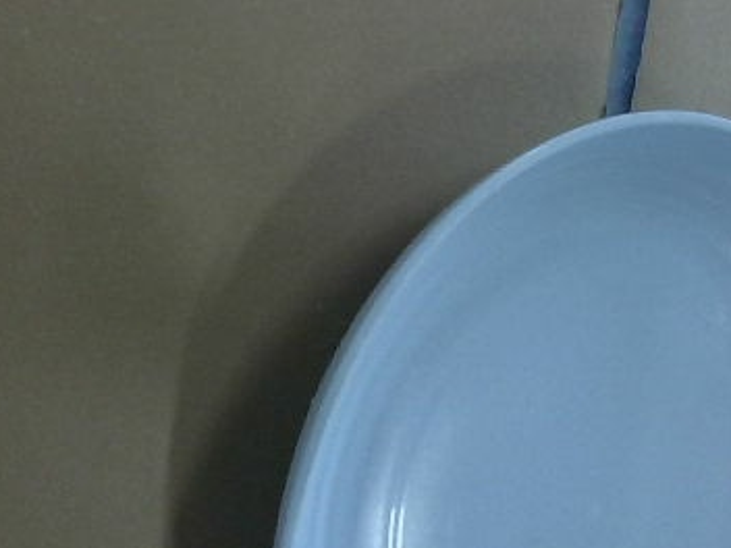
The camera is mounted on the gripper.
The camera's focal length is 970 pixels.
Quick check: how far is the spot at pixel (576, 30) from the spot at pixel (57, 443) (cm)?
~15.2 centimetres

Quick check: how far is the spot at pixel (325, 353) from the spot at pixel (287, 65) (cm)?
~6.2 centimetres

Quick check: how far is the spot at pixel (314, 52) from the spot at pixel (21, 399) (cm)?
~9.0 centimetres

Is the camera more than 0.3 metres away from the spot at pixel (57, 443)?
no

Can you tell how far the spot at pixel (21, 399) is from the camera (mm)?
Around 180 millimetres.

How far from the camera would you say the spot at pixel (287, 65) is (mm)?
198 millimetres or so.

